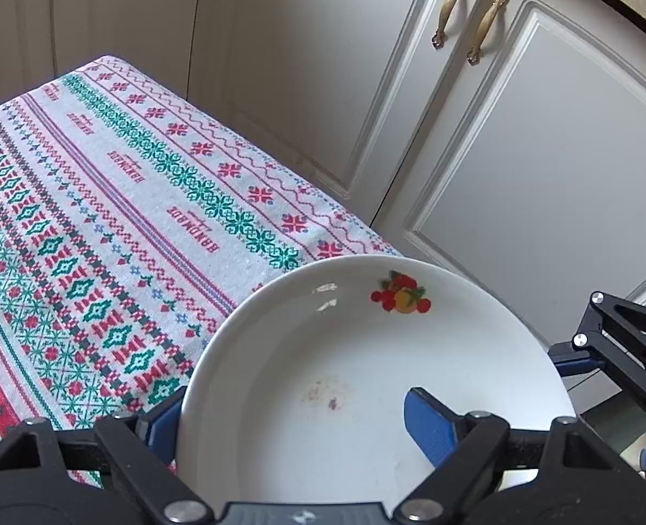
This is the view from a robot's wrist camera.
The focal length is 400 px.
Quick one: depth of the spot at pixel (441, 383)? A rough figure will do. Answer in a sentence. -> Looking through the camera, the spot at pixel (441, 383) is about 7 inches away.
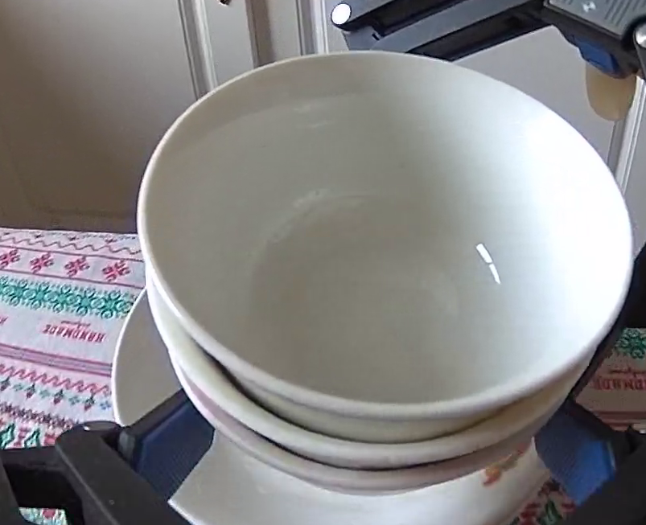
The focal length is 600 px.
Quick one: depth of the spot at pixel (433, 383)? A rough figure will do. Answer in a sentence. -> Looking through the camera, the spot at pixel (433, 383) is about 6 inches away.
